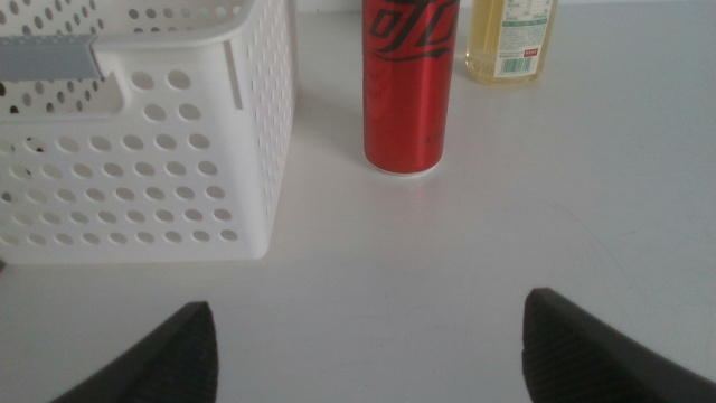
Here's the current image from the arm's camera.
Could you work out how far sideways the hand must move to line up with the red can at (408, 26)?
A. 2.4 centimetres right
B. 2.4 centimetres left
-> A.
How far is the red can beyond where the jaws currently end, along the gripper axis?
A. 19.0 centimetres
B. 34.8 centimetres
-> A.
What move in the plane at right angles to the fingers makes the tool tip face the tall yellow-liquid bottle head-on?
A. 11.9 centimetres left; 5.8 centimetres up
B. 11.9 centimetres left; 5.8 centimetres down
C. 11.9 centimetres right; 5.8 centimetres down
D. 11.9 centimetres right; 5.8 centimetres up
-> D.
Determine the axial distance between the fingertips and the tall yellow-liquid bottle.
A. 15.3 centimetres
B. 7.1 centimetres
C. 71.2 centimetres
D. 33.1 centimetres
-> D.
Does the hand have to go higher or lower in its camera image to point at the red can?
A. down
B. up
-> B.
